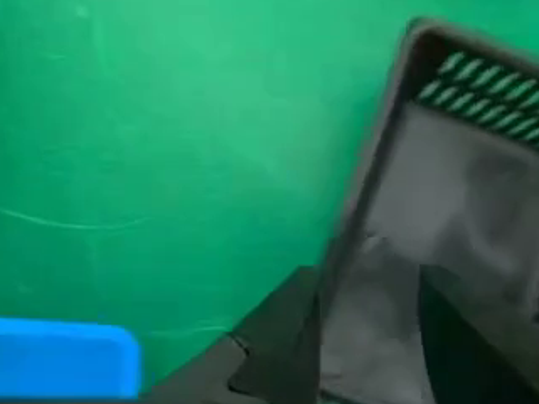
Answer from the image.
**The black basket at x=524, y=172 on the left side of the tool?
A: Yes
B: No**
B

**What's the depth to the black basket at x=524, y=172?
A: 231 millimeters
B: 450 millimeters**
A

